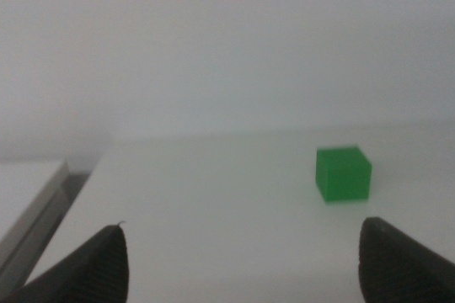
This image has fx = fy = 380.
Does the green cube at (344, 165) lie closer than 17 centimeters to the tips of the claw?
no
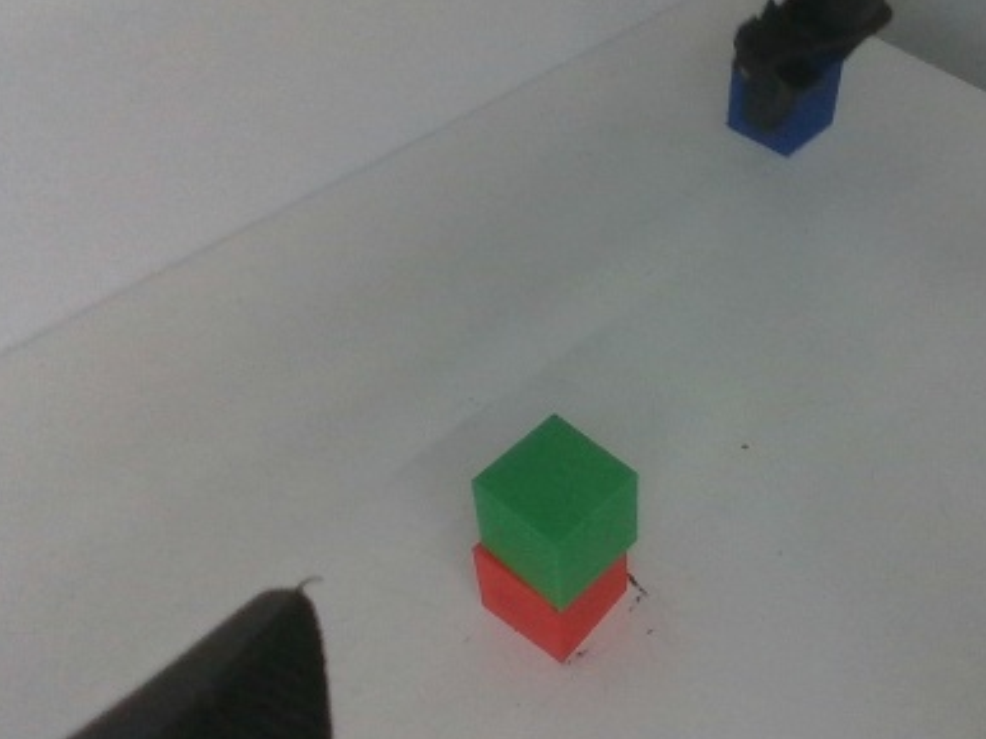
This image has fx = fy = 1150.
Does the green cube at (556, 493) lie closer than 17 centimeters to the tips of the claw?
no
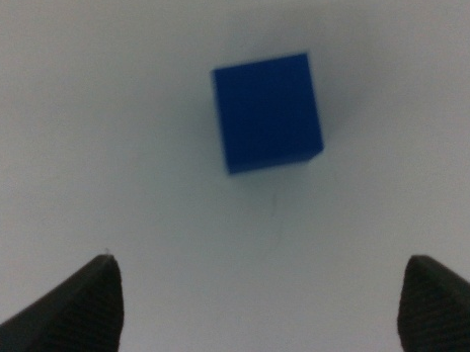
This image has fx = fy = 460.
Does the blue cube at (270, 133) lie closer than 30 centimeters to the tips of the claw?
yes
